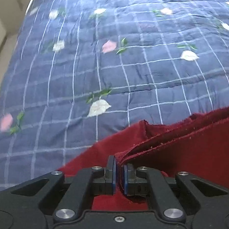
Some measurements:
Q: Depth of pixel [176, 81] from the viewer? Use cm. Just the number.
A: 42.9
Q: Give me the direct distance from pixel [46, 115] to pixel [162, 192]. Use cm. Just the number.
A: 37.8
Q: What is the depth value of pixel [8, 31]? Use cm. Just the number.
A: 156.0
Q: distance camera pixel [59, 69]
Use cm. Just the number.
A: 48.1
